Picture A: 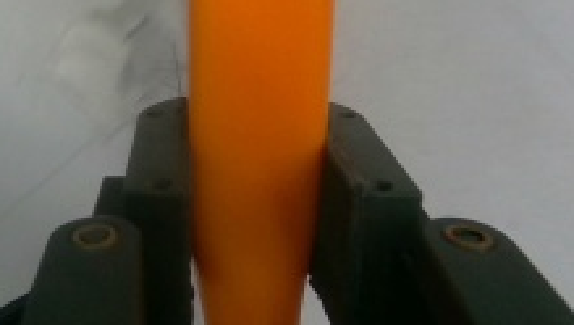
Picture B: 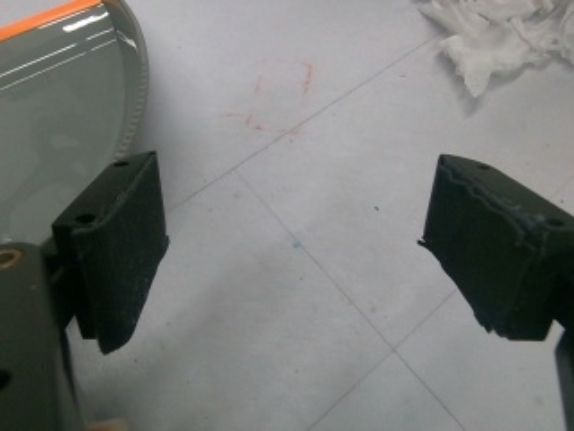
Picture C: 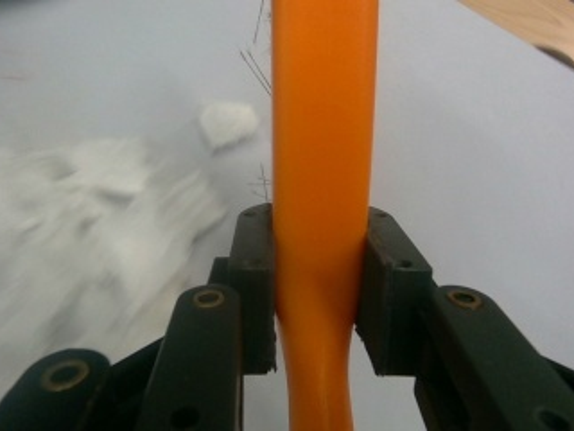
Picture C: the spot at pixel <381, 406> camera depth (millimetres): 175
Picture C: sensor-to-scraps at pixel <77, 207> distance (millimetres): 209
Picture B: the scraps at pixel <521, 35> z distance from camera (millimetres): 200
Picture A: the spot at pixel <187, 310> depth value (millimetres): 79
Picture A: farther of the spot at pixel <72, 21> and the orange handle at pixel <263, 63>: spot at pixel <72, 21>
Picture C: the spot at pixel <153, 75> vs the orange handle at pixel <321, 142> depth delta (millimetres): 172
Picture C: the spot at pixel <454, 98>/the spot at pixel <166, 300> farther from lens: spot at pixel <454, 98>
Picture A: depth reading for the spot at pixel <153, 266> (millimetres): 77
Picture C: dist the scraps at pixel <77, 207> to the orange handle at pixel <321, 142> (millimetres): 176
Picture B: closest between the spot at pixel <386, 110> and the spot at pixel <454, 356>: spot at pixel <454, 356>
